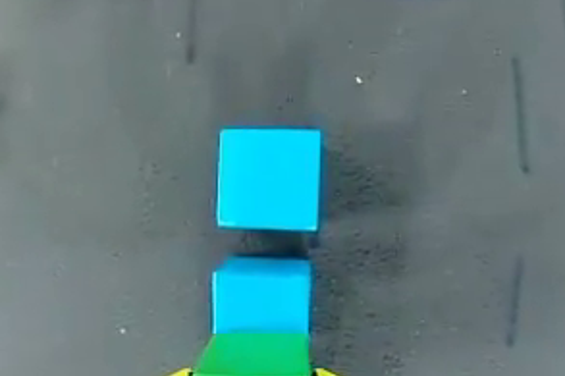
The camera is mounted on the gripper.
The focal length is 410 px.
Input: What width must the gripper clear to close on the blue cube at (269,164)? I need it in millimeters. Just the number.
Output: 30
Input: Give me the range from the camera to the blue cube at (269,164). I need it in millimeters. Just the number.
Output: 119
